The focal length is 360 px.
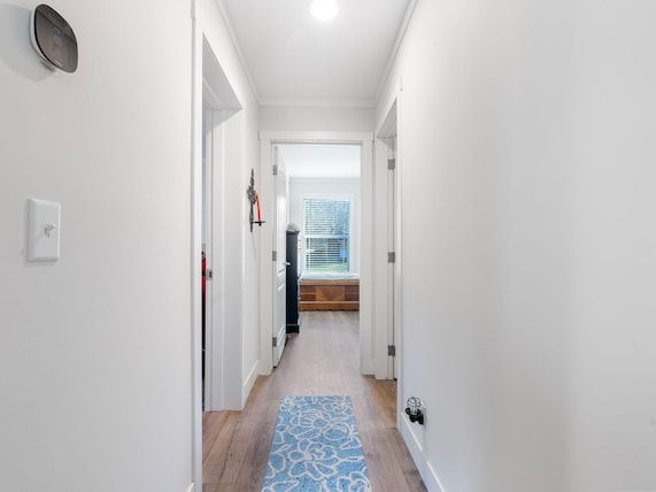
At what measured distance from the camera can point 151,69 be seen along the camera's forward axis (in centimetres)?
115

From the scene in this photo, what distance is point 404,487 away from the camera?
169 centimetres

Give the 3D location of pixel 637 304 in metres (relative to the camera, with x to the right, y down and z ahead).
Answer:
(0.51, 0.10, 0.61)

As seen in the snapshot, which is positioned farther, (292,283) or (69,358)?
(292,283)

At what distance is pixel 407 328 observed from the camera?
209 cm

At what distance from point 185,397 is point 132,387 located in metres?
0.47

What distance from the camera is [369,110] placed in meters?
3.24

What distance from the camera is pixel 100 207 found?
878mm

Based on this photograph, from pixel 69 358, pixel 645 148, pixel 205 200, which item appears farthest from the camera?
pixel 205 200

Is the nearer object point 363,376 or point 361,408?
point 361,408

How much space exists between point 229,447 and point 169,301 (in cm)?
117

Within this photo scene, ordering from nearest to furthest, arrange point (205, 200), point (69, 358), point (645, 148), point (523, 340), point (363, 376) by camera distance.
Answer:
point (645, 148) < point (69, 358) < point (523, 340) < point (205, 200) < point (363, 376)

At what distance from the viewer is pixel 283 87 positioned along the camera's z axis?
9.85ft

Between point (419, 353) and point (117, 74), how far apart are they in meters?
1.68

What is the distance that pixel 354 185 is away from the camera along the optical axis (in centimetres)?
736

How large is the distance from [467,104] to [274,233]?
229 centimetres

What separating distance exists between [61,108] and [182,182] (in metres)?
0.69

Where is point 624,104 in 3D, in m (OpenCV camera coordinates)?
(0.50, -0.24, 0.62)

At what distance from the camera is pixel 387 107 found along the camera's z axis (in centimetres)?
262

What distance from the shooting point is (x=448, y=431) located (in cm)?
143

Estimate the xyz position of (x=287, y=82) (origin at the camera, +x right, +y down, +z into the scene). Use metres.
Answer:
(-0.33, -1.31, 2.90)

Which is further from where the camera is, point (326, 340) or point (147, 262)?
point (326, 340)

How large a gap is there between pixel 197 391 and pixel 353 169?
542cm
